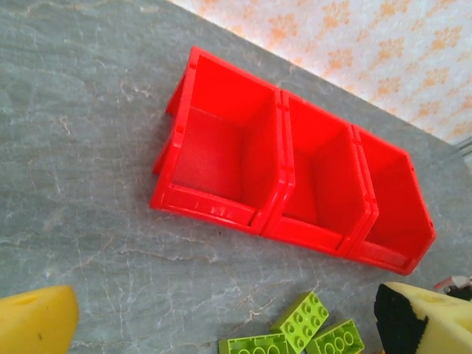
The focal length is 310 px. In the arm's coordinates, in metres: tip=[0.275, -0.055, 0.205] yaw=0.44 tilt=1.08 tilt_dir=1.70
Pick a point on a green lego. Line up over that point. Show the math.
Green lego: pixel (300, 321)
Where the gripper would land: (105, 342)
Gap right in the picture ≈ 0.185 m
Gap up in the picture ≈ 0.024 m
Picture right, in the arm's axes = (cos(yaw), sin(yaw)) = (cos(0.44), sin(0.44)) = (0.905, 0.426)
Picture up, in the arm's axes = (-sin(yaw), cos(yaw)) = (-0.426, 0.905)
Move = gap right × picture right + gap up × picture up = 0.185 × (0.905, 0.426) + 0.024 × (-0.426, 0.905) = (0.157, 0.101) m
Goal = tip + move = (0.275, -0.055) + (0.157, 0.101) = (0.432, 0.046) m
Distance to move = √(0.157² + 0.101²) = 0.187 m
Lined up before moving (within 0.02 m)? 0.187 ≥ 0.02, so no
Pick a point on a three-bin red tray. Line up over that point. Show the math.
Three-bin red tray: pixel (256, 160)
Where the gripper would land: (105, 342)
Gap right in the picture ≈ 0.129 m
Gap up in the picture ≈ 0.194 m
Picture right, in the arm's axes = (cos(yaw), sin(yaw)) = (cos(0.44), sin(0.44)) = (0.905, 0.426)
Picture up, in the arm's axes = (-sin(yaw), cos(yaw)) = (-0.426, 0.905)
Move = gap right × picture right + gap up × picture up = 0.129 × (0.905, 0.426) + 0.194 × (-0.426, 0.905) = (0.034, 0.231) m
Goal = tip + move = (0.275, -0.055) + (0.034, 0.231) = (0.309, 0.176) m
Distance to move = √(0.034² + 0.231²) = 0.233 m
Lined up before moving (within 0.02 m)? 0.233 ≥ 0.02, so no
